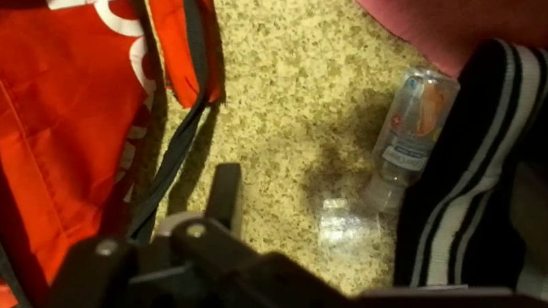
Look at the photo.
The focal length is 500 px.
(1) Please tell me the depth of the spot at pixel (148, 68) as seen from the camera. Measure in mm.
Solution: Approximately 327 mm.
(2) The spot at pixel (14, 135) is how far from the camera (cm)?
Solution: Its depth is about 26 cm.
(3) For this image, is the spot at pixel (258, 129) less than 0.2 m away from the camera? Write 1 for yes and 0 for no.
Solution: 0
